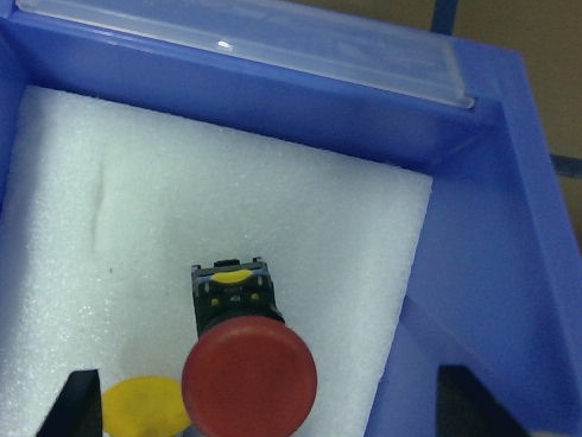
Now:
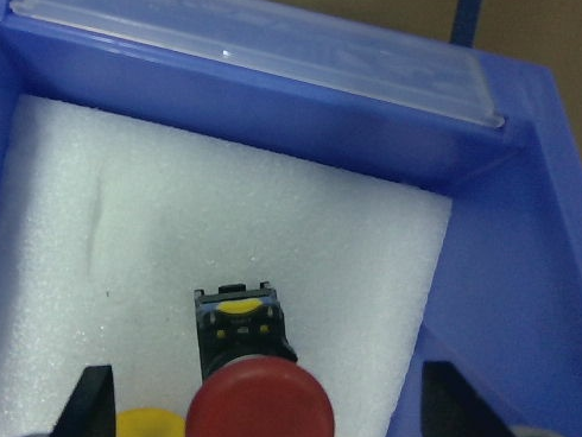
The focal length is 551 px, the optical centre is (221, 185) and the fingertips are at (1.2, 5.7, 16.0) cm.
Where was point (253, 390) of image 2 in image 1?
[241, 345]
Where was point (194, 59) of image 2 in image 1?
[190, 51]
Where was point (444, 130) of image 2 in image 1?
[421, 111]
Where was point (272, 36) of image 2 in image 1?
[264, 28]
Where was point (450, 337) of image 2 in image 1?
[429, 305]
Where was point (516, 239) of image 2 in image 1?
[487, 213]
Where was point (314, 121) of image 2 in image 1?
[302, 106]
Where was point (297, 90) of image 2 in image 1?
[287, 78]
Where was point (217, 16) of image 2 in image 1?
[213, 10]
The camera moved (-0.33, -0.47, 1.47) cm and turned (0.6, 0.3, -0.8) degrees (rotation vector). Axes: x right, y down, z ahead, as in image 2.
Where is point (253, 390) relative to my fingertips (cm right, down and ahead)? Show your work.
In image 1: (241, 345)
Lens distortion: small
With the camera's turn undone = (241, 345) rotated by (-0.6, -0.3, 0.8) degrees = (236, 351)
Parallax in y = 351 - 390 = -39 px
Pixels from centre = 351 - 185 = 166 px
Depth = (focal length * move down - pixels from centre * move ahead) / parallax = (551 * (-0.47) - 166 * 1.47) / (-39) = (-258.97 - 244.02) / (-39) = -502.99 / (-39) = 12.9 cm
Right of the camera = (x - centre x) * depth / focal length = (253 - 221) * 12.9 / 551 = 0.7 cm
Down from the camera = (y - centre y) * depth / focal length = (390 - 185) * 12.9 / 551 = 4.8 cm
Offset = (right, down, depth) - fingertips = (0.7, 4.8, 12.9) - (1.2, 5.7, 16.0) = (-0.5, -0.9, -3.1) cm
Would the fingertips close on that exact spot? maybe
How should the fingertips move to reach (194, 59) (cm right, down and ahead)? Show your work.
In image 1: (190, 51)
Lens distortion: small
With the camera's turn undone = (190, 51) rotated by (-0.6, -0.3, 0.8) degrees = (189, 57)
Parallax in x = 189 - 194 = -5 px, too small to triangulate
Depth by eye: about 17.2 cm
Right of the camera = (x - centre x) * depth / focal length = (194 - 221) * 17.2 / 551 = -0.8 cm
Down from the camera = (y - centre y) * depth / focal length = (59 - 185) * 17.2 / 551 = -3.9 cm
Offset = (right, down, depth) - fingertips = (-0.8, -3.9, 17.2) - (1.2, 5.7, 16.0) = (-2.0, -9.6, 1.2) cm
Would the fingertips close on that exact spot? no
